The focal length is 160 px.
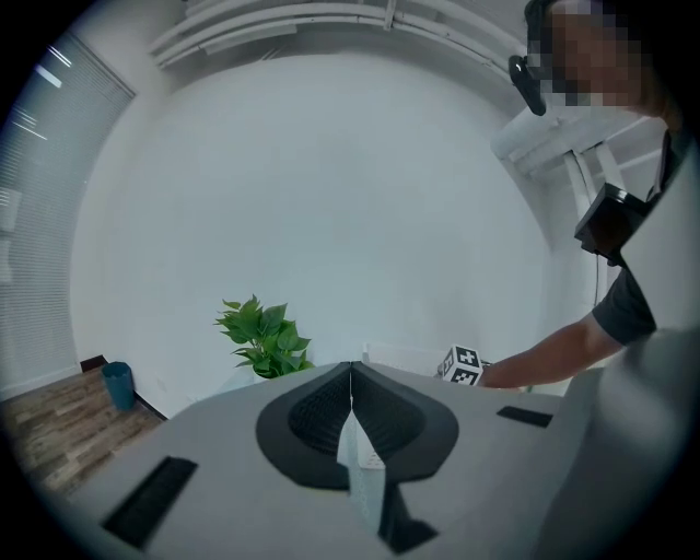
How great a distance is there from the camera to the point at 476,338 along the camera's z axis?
584 mm

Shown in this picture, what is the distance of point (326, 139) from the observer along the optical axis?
1.819 feet

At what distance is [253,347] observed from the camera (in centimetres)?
41.0

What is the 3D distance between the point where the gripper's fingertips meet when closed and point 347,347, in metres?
0.484

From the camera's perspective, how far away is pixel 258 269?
548 millimetres

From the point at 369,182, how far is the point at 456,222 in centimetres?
38.7

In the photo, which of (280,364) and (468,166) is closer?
(280,364)

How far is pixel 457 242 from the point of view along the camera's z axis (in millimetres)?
581

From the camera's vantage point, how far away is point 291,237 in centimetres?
55.3

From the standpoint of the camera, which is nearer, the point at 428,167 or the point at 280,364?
the point at 280,364

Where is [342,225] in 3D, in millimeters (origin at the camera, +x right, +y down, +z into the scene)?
(-19, -197, 560)

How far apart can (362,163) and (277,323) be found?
64.1cm

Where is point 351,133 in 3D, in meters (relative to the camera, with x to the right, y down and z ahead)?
(0.014, -0.627, 0.559)

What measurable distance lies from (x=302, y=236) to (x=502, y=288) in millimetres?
887

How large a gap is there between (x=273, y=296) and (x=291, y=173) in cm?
47.5

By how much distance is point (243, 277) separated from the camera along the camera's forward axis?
0.545m

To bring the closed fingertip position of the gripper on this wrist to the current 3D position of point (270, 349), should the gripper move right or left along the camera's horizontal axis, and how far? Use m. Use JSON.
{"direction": "left", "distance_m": 0.207}

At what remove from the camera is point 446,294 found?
22.75 inches

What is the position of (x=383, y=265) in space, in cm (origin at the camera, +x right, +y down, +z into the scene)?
(12.3, -5.8, 56.7)

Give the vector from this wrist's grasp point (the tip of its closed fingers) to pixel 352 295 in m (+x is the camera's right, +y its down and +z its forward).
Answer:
(0.007, -0.005, 0.452)

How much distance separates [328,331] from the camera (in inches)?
21.98

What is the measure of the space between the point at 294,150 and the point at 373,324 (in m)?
0.752

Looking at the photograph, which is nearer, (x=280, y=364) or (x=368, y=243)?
(x=280, y=364)

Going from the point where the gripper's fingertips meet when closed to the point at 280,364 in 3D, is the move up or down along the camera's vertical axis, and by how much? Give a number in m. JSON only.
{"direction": "down", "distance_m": 0.153}

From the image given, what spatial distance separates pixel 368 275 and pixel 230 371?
0.647 metres
